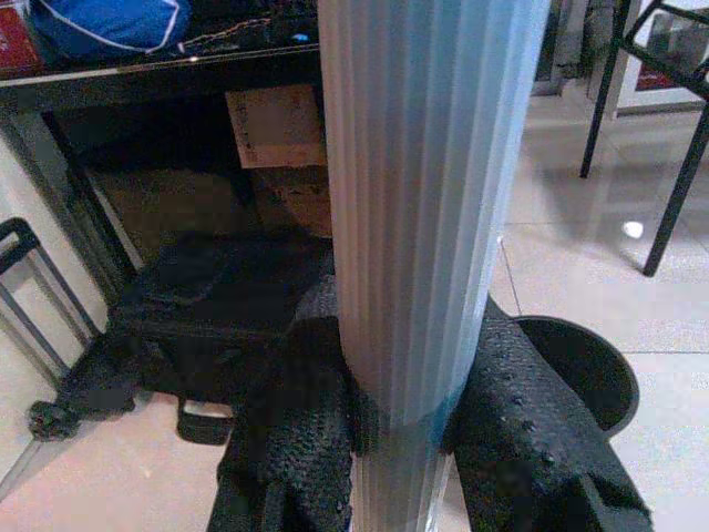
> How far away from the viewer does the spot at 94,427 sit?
Approx. 1.053 m
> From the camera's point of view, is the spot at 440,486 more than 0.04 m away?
Yes
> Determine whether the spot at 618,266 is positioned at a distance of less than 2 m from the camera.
Yes
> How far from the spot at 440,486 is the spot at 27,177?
Approx. 1.247 m
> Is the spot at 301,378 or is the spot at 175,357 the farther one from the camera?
The spot at 175,357
